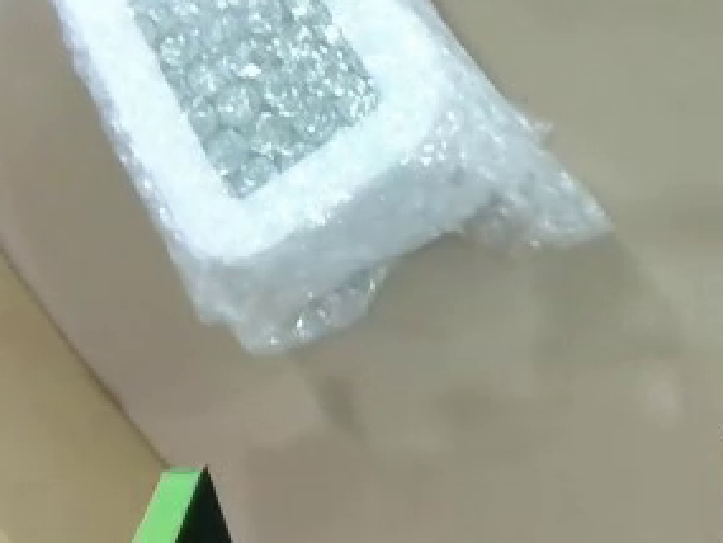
Which is closest to the camera between the point at <714, 356> and the point at <168, 457>? -> The point at <714, 356>.
Camera distance of the point at <435, 262>? I need it in m. -> ~0.250 m.
Checking: how far is the point at <602, 64> from my camera right now? I need it in m. -> ~0.239 m.
Tell me the distance between the point at <602, 64> and the point at <183, 120>. I need it in m. -> ~0.113 m.
Report the depth value at the point at <183, 120>. I need it in m. -> ~0.207 m.
